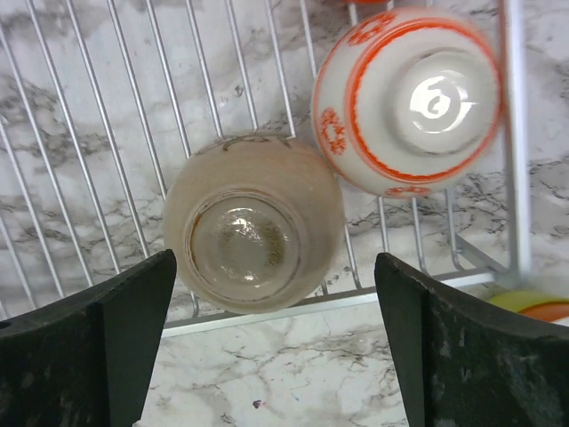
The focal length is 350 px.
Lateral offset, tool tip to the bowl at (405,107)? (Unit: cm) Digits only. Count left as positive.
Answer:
-6.1
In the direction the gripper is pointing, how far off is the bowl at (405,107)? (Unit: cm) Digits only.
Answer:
6.1
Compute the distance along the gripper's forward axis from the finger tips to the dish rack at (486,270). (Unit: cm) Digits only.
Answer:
3.4
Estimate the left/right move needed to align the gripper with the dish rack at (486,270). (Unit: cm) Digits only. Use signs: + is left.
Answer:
-13.4
